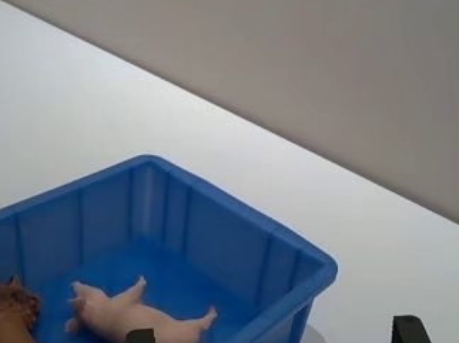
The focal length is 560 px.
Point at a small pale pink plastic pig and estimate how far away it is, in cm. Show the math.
Position in the image: (120, 315)
Opposite edges: (74, 292), (197, 341)
Size in pixels = sqrt((197 - 74)**2 + (341 - 292)**2) = 132 px
True size ~ 8.4 cm
Distance = focal length * true size / size in pixels = 560 * 8.4 / 132 = 35.6 cm
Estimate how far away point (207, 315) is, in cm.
35.2
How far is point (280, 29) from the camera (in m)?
0.61
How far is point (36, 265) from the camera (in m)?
0.36
